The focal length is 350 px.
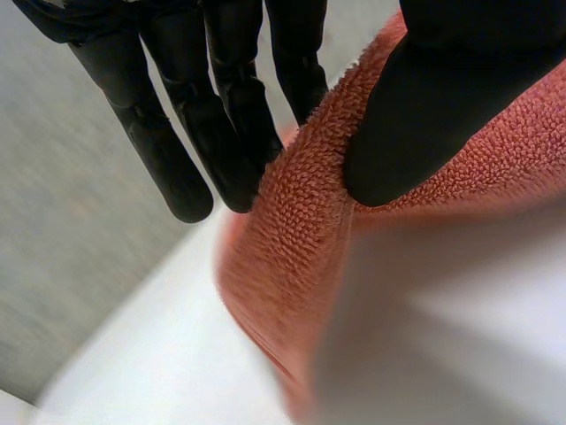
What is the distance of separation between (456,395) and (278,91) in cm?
58.5

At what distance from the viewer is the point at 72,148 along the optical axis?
1.646 feet

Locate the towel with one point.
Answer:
[302,248]

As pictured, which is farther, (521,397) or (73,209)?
(73,209)

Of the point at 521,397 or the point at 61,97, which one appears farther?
the point at 61,97

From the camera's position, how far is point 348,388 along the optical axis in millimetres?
172

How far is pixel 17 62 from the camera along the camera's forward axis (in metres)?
0.463

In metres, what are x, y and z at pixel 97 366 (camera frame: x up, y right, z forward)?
(-0.195, -0.240, 0.444)

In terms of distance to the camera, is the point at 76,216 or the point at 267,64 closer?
the point at 76,216

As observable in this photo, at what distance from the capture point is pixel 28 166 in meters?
0.481

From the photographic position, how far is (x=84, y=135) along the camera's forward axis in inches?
19.95

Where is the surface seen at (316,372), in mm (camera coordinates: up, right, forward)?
(-87, 18, 191)

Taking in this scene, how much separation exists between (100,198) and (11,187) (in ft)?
0.363

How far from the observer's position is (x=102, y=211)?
527mm

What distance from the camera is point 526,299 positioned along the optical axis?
147 mm

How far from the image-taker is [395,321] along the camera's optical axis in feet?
0.597

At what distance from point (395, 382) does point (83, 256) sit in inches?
20.02

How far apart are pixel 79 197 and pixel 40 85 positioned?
161 millimetres
